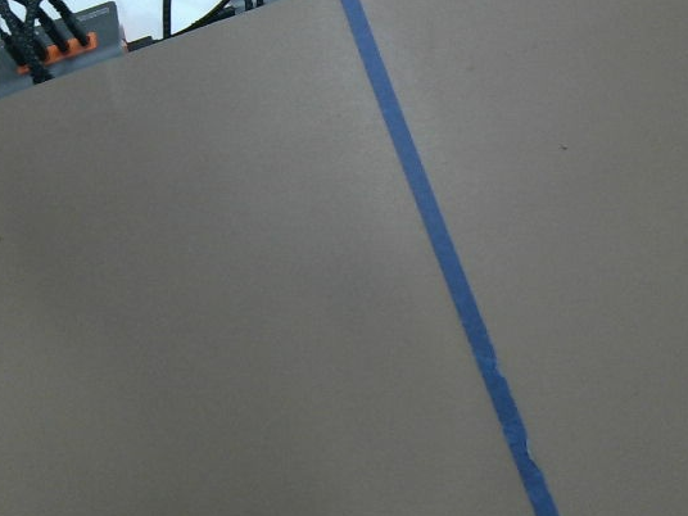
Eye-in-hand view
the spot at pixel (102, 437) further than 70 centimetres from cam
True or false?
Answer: False
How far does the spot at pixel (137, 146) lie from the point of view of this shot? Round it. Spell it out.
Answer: Thirty-two centimetres
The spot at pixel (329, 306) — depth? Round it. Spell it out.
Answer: Twenty-nine centimetres
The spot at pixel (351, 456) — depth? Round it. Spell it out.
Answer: Twenty-eight centimetres
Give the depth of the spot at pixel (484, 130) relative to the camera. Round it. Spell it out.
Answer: Thirty-one centimetres
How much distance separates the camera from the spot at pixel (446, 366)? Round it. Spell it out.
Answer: Twenty-eight centimetres
